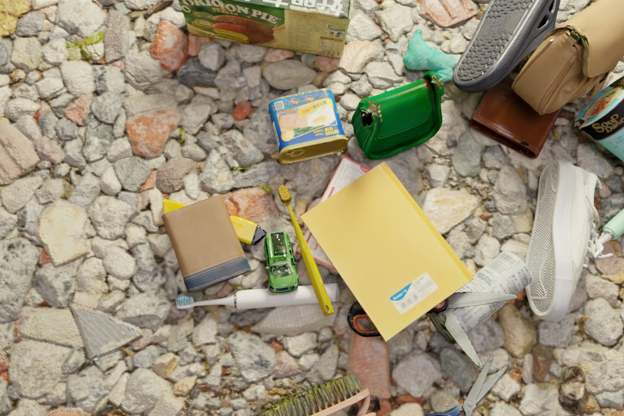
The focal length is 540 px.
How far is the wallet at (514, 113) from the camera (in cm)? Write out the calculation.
Endpoints: (480, 97), (549, 134)
True span ~ 12.1 cm
Span in pixels = sqrt((549 - 480)**2 + (134 - 97)**2) = 78 px
Depth = focal length * true span / span in pixels = 540 * 12.1 / 78 = 83.8 cm
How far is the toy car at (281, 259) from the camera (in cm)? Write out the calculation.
Endpoints: (276, 231), (284, 293)
True span ~ 8.5 cm
Span in pixels = sqrt((284 - 276)**2 + (293 - 231)**2) = 63 px
Depth = focal length * true span / span in pixels = 540 * 8.5 / 63 = 72.9 cm
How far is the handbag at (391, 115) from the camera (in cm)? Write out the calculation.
Endpoints: (353, 132), (443, 93)
True span ~ 13.9 cm
Span in pixels = sqrt((443 - 353)**2 + (132 - 93)**2) = 98 px
Depth = focal length * true span / span in pixels = 540 * 13.9 / 98 = 76.6 cm
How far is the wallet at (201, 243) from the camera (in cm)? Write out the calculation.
Endpoints: (193, 203), (220, 282)
True span ~ 11.3 cm
Span in pixels = sqrt((220 - 193)**2 + (282 - 203)**2) = 83 px
Depth = focal length * true span / span in pixels = 540 * 11.3 / 83 = 73.5 cm
